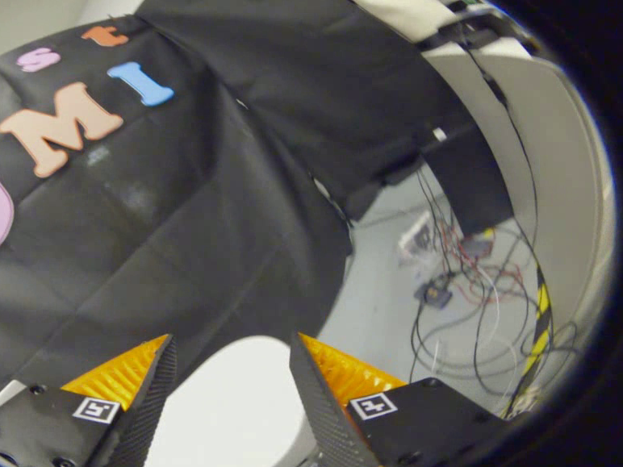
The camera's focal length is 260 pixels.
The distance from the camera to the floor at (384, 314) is 758 mm.
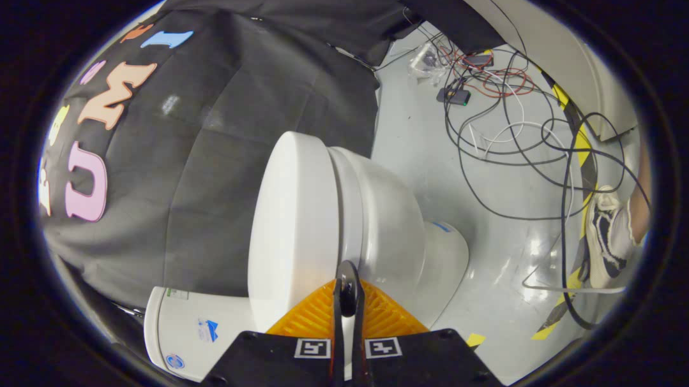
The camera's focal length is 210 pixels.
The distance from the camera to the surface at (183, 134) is 525 mm.
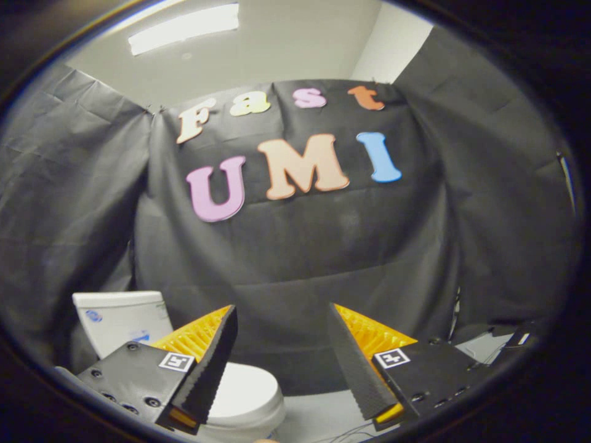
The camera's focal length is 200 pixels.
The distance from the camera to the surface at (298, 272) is 741 mm.
